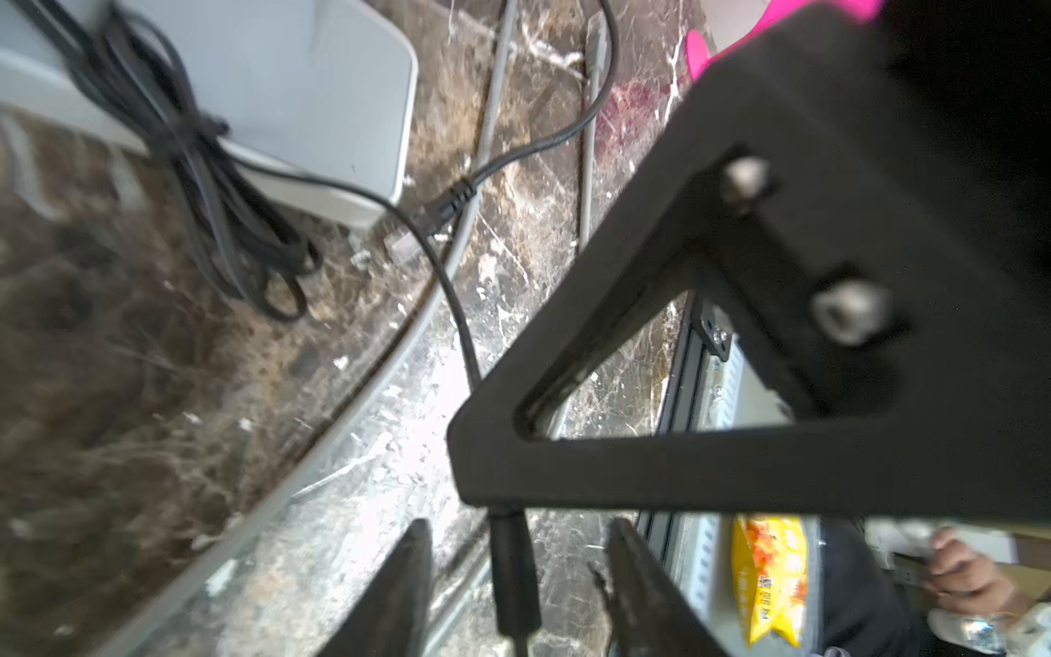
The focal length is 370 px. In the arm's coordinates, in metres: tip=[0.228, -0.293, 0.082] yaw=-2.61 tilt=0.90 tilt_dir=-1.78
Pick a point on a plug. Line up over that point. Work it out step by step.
Plug: pixel (515, 574)
Going straight down, the gripper lands at: (399, 485)
Gap right in the picture ~ -0.021 m (measured parallel to the ground, though from here the point appears right of the landing spot)
Gap up in the picture ~ 0.006 m (measured parallel to the ground, though from here the point appears below the landing spot)
Picture right, in the arm's axes = (cos(yaw), sin(yaw)) = (cos(-2.61), sin(-2.61)) = (-0.862, -0.507)
Picture up, in the arm's axes = (-sin(yaw), cos(yaw)) = (0.507, -0.862)
Move = gap right * picture right + gap up * picture up = -0.021 * (-0.862, -0.507) + 0.006 * (0.507, -0.862) = (0.021, 0.005) m
Goal = tip + move = (0.228, -0.293) + (0.021, 0.005) = (0.249, -0.288) m
Distance to move = sqrt(0.021**2 + 0.005**2) = 0.022 m
Lined up to begin with (within 0.02 m)? 0.022 >= 0.02, so no
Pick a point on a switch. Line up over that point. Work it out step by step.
Switch: pixel (296, 85)
Going straight down, the gripper lands at: (399, 485)
Gap right in the picture ~ -0.051 m
Gap up in the picture ~ 0.125 m
Picture right, in the arm's axes = (cos(yaw), sin(yaw)) = (cos(-2.61), sin(-2.61)) = (-0.862, -0.507)
Picture up, in the arm's axes = (-sin(yaw), cos(yaw)) = (0.507, -0.862)
Move = gap right * picture right + gap up * picture up = -0.051 * (-0.862, -0.507) + 0.125 * (0.507, -0.862) = (0.107, -0.082) m
Goal = tip + move = (0.228, -0.293) + (0.107, -0.082) = (0.335, -0.375) m
Distance to move = sqrt(0.107**2 + (-0.082)**2) = 0.135 m
Lined up to begin with (within 0.02 m)? 0.135 >= 0.02, so no
